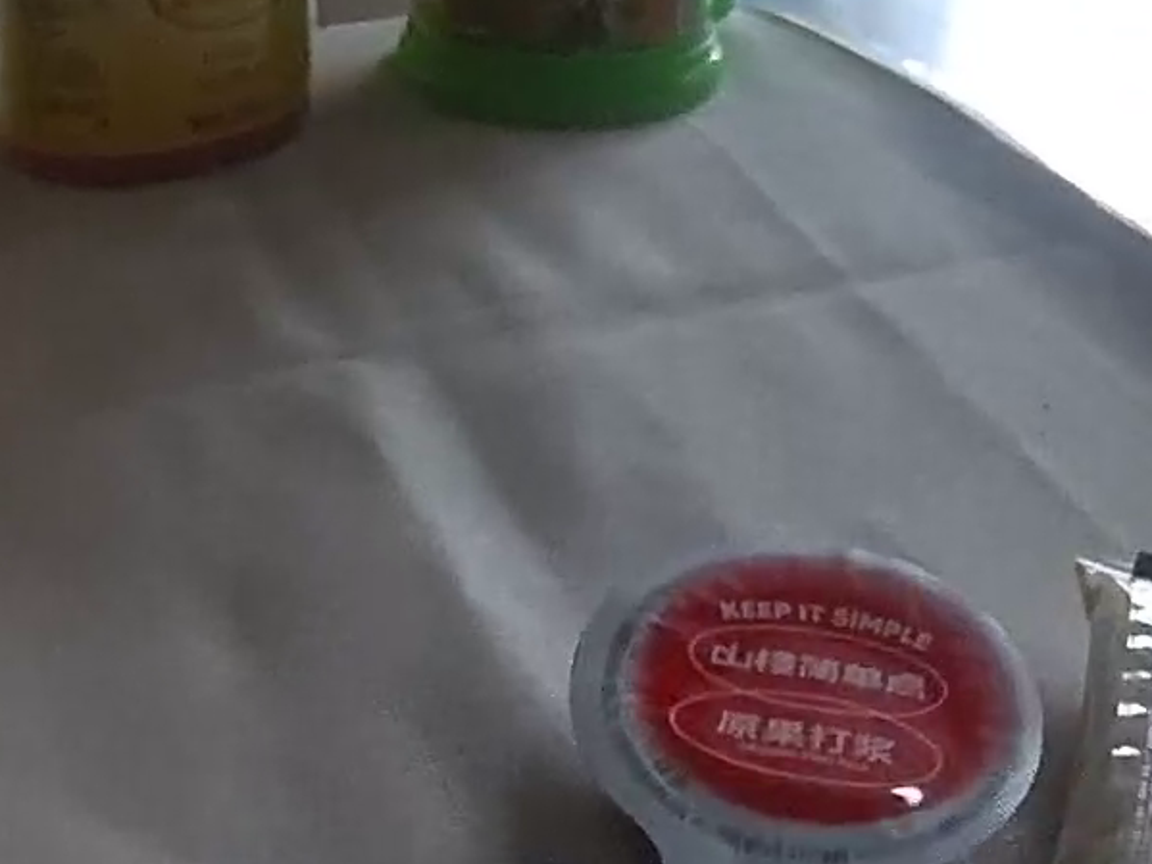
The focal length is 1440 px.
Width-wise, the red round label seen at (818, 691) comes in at 49 mm.
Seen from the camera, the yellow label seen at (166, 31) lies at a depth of 281 mm.
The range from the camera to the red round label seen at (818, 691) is 176 mm.
